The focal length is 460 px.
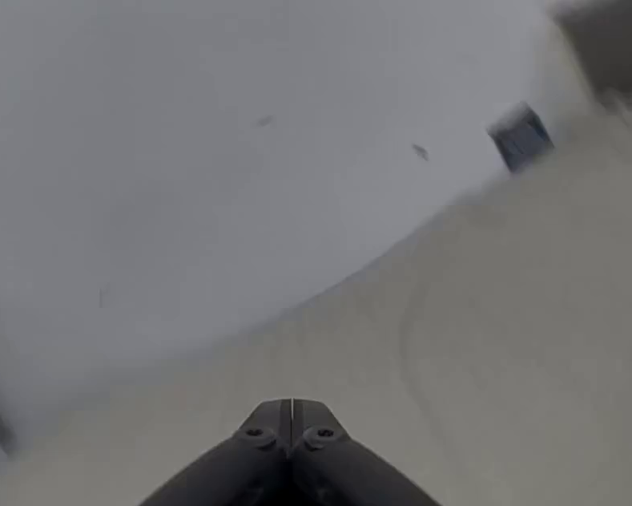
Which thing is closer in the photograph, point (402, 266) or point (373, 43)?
point (402, 266)

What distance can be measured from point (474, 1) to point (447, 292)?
3.013 feet

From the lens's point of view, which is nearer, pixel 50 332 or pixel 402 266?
pixel 402 266

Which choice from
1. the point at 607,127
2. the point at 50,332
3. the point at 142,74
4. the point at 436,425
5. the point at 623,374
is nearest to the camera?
the point at 623,374

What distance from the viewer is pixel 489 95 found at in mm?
1211

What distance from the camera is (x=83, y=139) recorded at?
111.8 cm

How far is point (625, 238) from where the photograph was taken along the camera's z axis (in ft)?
1.943

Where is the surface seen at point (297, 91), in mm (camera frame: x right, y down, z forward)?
(-47, -428, 1156)

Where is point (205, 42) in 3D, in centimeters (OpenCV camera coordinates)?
(-29.4, -55.9, 110.2)

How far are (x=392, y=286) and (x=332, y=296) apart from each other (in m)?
0.186

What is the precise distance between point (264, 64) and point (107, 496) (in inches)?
41.59

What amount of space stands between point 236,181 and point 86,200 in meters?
0.433

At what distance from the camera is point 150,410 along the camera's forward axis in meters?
0.920

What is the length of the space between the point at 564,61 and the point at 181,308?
138.6 centimetres

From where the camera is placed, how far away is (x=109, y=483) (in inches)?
26.60

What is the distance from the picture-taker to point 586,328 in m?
0.496

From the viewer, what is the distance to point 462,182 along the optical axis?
124.9cm

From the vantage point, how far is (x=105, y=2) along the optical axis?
1041mm

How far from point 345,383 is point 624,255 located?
17.85 inches

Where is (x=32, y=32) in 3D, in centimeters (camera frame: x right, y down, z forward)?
(-81.6, -62.0, 103.0)

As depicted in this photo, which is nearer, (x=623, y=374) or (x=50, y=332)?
(x=623, y=374)

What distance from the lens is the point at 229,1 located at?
3.558ft

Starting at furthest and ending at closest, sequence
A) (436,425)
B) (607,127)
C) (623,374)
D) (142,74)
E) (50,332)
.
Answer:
(50,332), (142,74), (607,127), (436,425), (623,374)
